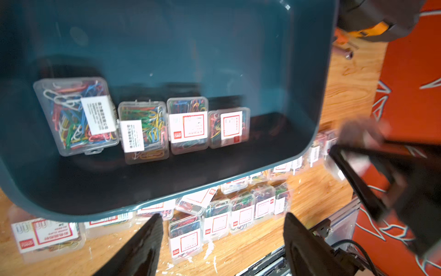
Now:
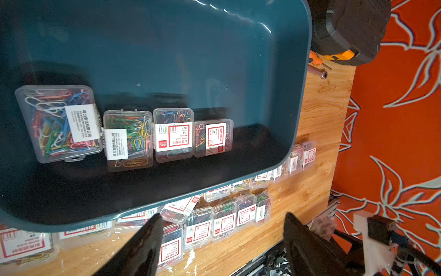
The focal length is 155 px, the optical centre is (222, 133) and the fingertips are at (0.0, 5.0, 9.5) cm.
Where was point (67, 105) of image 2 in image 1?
[83, 98]
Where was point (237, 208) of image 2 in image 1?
[255, 200]
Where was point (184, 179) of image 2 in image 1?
[200, 170]
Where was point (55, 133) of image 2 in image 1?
[74, 126]
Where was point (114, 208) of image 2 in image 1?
[133, 200]
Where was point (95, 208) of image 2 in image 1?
[115, 200]
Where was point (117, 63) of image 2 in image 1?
[129, 53]
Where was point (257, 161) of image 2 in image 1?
[275, 151]
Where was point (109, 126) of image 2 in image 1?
[125, 118]
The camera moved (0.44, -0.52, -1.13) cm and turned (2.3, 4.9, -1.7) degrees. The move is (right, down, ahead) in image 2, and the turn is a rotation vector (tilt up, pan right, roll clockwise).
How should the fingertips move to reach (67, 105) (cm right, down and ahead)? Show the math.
In image 1: (83, 98)
Lens distortion: small
With the camera's turn undone = (83, 98) rotated by (-2.3, -4.9, 1.7) degrees = (60, 97)
Shift in y = 97 - 105 = -8 px, too small to triangulate
Depth ≈ 15.1 cm
Right of the camera ≈ -15.3 cm
Down from the camera ≈ -2.6 cm
Offset = (right, down, depth) - fingertips = (-15.3, -2.6, 15.1) - (0.0, 5.0, 9.5) = (-15.3, -7.6, 5.6) cm
Is that point where the fingertips would close? no
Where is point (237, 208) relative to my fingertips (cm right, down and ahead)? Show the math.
In image 1: (255, 200)
Lens distortion: small
With the camera's turn undone = (255, 200) rotated by (-2.3, -4.9, 1.7) degrees = (240, 207)
Shift in x = 240 - 237 = 3 px, too small to triangulate
Depth ≈ 31.4 cm
Right of the camera ≈ 2.9 cm
Down from the camera ≈ 14.2 cm
Offset = (right, down, depth) - fingertips = (2.9, 14.2, 31.4) - (0.0, 5.0, 9.5) = (2.9, 9.2, 21.9) cm
Is that point where the fingertips would close? no
